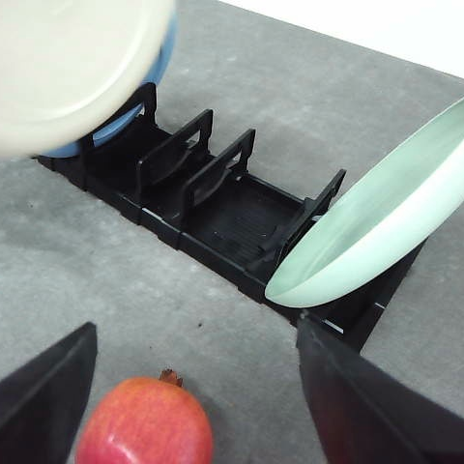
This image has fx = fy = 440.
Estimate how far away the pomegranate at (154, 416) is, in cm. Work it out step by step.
Real span ≈ 6.8 cm
Edges: (90, 416), (207, 416)
Span in the image = 207 - 90 = 117 px
Depth = focal length · real span / span in the image = 440 · 6.8 / 117 = 25.6 cm
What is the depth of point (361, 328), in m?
0.302
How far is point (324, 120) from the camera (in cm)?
54.3
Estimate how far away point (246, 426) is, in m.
0.304
